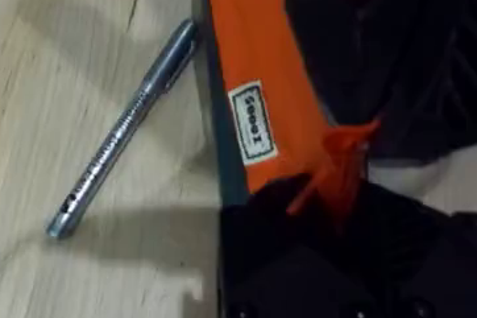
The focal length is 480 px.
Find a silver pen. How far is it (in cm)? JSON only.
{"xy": [120, 135], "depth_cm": 26.3}
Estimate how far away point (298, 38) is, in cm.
16.5
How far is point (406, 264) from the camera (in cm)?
11.5
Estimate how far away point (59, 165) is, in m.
0.266
